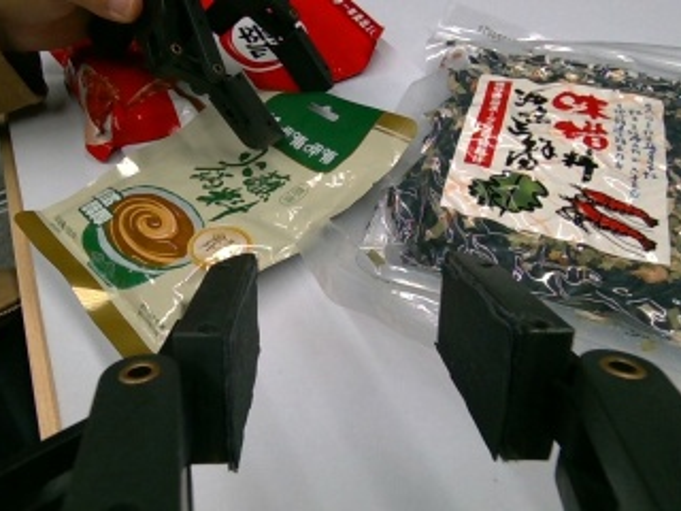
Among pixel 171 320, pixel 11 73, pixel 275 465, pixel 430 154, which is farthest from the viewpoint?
pixel 11 73

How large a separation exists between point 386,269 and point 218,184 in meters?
0.106

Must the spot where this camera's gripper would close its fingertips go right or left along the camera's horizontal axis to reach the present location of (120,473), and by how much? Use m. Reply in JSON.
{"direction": "left", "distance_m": 0.026}

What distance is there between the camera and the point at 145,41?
227mm

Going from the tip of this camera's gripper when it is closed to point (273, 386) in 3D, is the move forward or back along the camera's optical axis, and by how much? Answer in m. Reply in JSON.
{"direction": "forward", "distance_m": 0.077}

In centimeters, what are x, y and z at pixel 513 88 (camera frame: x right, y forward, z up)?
(10.1, 27.8, 9.8)

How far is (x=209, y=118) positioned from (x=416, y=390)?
0.661ft

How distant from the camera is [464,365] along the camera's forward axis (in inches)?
3.56

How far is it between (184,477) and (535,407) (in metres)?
0.055

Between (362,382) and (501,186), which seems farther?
(501,186)

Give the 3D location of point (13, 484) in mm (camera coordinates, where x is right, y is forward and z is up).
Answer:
(-43, 58, -30)

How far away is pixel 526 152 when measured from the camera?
241mm

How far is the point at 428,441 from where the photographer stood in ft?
0.579

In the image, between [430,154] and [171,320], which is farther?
[430,154]

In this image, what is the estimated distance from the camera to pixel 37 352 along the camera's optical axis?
8.13 inches

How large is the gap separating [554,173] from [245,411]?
204 millimetres

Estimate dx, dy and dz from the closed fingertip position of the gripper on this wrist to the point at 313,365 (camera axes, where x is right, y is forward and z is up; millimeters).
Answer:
(-13, 82, -40)

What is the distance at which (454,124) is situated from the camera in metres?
0.256

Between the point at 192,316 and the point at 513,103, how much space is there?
0.250m

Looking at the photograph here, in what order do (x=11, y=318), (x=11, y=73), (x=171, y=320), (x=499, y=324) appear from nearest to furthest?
1. (x=499, y=324)
2. (x=171, y=320)
3. (x=11, y=73)
4. (x=11, y=318)

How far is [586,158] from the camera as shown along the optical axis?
0.239 m

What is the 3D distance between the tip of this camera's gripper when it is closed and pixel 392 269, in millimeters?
95

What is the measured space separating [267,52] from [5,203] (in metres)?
1.145

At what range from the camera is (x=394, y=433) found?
0.179m

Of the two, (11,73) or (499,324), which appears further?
(11,73)

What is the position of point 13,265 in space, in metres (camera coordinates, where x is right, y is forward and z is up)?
(-0.766, 1.030, -0.023)

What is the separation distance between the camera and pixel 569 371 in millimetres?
74
